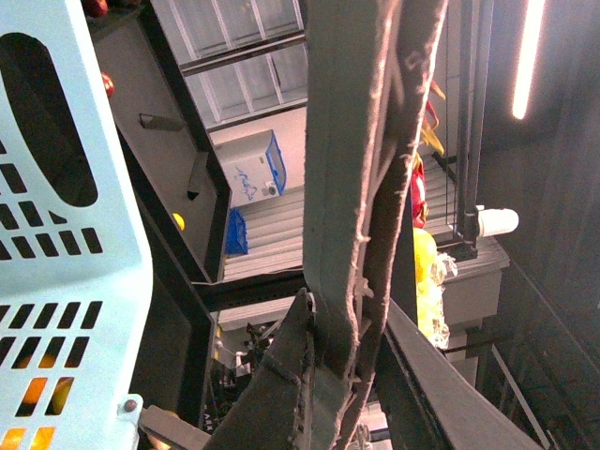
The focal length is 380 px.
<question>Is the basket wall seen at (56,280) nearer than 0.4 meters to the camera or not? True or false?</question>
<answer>true</answer>
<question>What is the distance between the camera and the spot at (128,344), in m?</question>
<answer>approximately 0.246 meters</answer>
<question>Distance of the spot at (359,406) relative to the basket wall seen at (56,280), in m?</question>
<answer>approximately 0.263 meters</answer>
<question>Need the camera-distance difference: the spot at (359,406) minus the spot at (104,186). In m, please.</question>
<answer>approximately -0.146 meters</answer>
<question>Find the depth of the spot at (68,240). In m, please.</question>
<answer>approximately 0.257 meters</answer>
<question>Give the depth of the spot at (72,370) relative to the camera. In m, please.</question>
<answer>approximately 0.233 meters</answer>
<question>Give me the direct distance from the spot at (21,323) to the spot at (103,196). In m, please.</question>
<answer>approximately 0.111 meters</answer>
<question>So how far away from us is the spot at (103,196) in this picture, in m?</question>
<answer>approximately 0.240 meters</answer>
